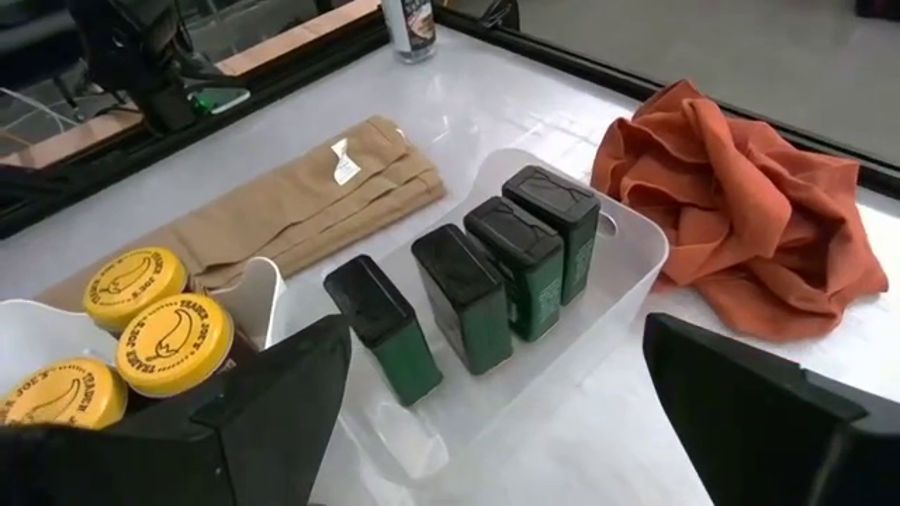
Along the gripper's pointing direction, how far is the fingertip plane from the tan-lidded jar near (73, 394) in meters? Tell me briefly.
It's 0.066 metres.
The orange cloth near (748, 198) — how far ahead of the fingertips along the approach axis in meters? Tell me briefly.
Looks like 0.187 metres.
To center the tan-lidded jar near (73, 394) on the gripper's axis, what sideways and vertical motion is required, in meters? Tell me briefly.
Shift 0.176 metres left and 0.069 metres down.
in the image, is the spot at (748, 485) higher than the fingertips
No.
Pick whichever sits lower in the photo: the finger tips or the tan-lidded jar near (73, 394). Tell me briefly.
In the photo, the tan-lidded jar near (73, 394) appears lower than the finger tips.
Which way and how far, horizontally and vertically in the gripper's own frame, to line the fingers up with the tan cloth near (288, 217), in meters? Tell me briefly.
Move the gripper 0.165 metres left and 0.058 metres down.
